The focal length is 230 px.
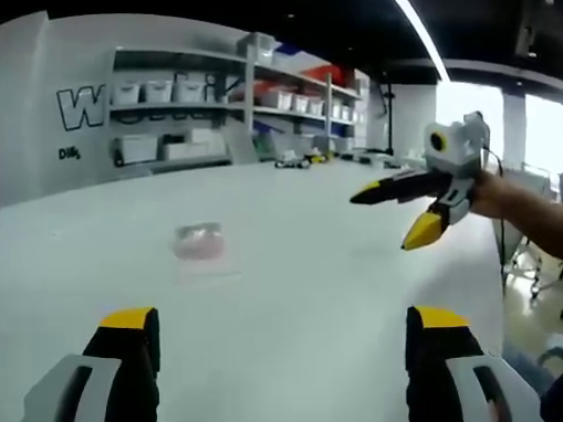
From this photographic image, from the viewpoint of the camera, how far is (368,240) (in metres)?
0.38

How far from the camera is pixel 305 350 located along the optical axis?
166mm

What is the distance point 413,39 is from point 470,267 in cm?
436.8

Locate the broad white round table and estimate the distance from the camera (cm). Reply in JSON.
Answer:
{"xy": [289, 275], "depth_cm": 27.7}

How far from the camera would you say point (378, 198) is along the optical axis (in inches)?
11.89

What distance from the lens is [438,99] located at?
3762mm

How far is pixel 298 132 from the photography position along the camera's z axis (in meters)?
3.58

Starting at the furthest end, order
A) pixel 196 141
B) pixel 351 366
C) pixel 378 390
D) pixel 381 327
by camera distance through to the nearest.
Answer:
pixel 196 141 → pixel 381 327 → pixel 351 366 → pixel 378 390

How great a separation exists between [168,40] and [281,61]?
1501 millimetres

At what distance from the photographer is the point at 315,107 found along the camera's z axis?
3.25 meters

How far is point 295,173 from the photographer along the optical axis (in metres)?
1.01

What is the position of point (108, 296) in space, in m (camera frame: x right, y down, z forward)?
(-0.200, 0.099, 0.203)

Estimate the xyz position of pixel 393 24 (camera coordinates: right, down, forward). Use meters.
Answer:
(1.738, -2.911, 2.460)

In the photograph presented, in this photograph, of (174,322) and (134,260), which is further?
(134,260)

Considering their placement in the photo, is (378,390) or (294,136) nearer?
(378,390)

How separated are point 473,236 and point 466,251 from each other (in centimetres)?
9.7

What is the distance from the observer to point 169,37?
200.3 centimetres

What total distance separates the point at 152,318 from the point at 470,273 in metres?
0.37
